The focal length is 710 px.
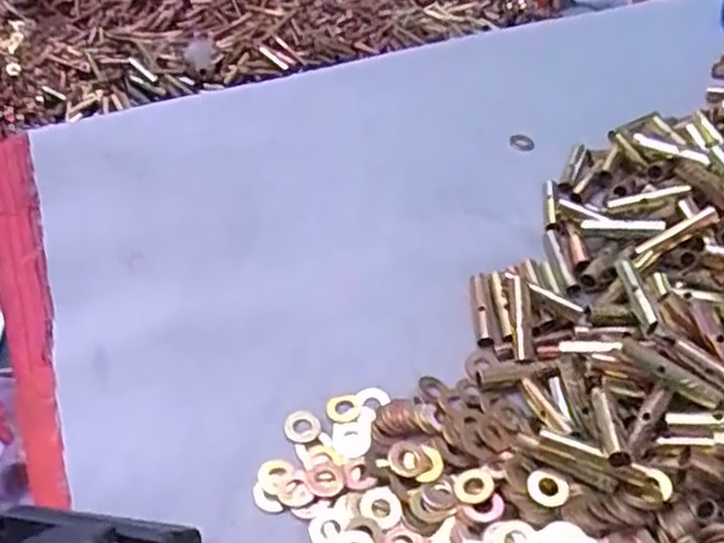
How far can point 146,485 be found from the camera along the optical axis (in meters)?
0.292

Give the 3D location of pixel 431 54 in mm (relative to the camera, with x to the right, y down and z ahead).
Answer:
(55, -172, 562)

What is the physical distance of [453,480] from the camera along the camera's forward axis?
300 mm

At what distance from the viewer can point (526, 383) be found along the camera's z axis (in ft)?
1.105

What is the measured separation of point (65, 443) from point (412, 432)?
15.1 centimetres

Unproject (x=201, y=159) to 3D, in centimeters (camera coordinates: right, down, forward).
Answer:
(-10.0, -7.0, 44.1)

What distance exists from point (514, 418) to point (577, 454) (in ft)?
0.141

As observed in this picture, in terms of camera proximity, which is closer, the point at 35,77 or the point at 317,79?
the point at 317,79

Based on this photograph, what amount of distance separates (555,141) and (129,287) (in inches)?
11.77

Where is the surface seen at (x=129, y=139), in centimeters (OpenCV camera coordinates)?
(-14.7, -8.3, 44.8)

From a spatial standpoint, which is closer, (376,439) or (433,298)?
(376,439)

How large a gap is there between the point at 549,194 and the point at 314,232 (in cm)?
14.9

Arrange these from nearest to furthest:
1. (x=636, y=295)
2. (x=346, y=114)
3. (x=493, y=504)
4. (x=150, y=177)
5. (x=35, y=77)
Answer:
(x=493, y=504) → (x=636, y=295) → (x=150, y=177) → (x=346, y=114) → (x=35, y=77)

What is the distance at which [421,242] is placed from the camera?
1.329 ft

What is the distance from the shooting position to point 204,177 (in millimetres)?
423

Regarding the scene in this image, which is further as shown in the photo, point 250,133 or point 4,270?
point 250,133

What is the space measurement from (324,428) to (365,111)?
0.244 metres

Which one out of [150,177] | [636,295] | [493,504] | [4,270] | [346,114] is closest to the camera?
[493,504]

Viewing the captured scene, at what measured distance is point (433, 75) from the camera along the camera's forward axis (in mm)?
539

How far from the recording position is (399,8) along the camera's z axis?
0.959 meters

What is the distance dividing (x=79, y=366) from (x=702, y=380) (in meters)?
0.278

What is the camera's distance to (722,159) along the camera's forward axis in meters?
0.383

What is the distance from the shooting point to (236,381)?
0.325m
